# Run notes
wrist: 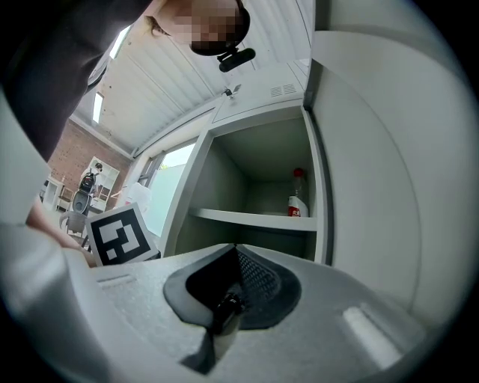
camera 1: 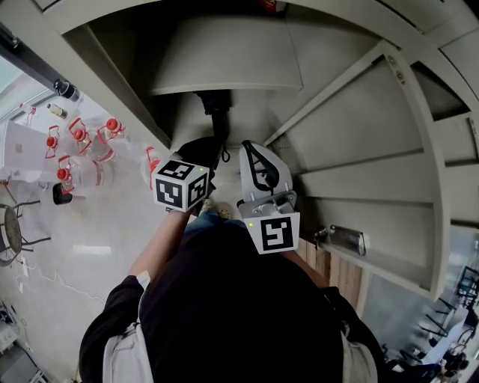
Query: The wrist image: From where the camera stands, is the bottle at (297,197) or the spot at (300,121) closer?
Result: spot at (300,121)
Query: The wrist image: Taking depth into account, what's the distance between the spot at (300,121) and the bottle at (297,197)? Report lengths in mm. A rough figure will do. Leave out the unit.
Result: 257
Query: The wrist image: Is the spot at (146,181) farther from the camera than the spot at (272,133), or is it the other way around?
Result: spot at (146,181)
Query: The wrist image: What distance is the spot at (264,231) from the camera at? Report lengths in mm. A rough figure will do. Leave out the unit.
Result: 507
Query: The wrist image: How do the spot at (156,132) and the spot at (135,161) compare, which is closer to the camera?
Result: spot at (156,132)
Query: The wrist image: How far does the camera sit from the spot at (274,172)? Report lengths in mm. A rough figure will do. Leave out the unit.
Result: 478
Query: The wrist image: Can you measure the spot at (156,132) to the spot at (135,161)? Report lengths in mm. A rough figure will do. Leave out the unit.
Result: 1542
